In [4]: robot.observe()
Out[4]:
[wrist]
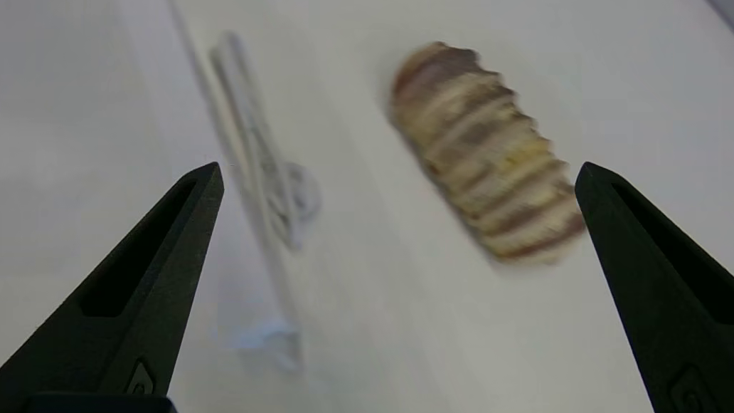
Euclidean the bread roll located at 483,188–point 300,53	6 in
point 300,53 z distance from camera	13 in
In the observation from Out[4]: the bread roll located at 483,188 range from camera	11 in
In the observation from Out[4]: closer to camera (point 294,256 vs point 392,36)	Point 294,256
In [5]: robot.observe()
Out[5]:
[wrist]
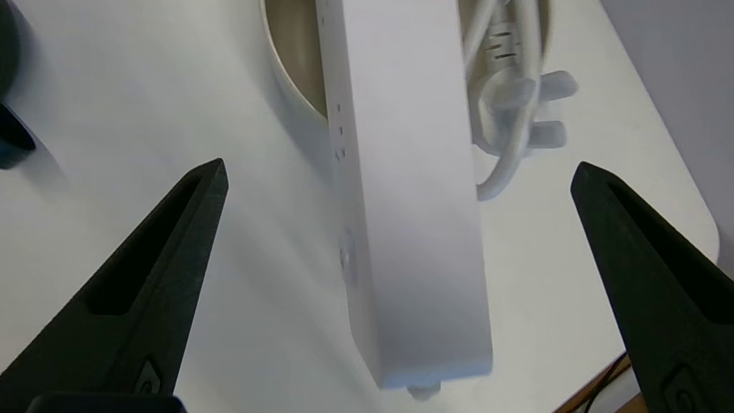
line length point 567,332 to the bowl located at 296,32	9 in
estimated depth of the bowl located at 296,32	8 in
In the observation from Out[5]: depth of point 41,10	8 in
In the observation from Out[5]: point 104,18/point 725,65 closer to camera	Point 104,18
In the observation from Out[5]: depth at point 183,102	8 in
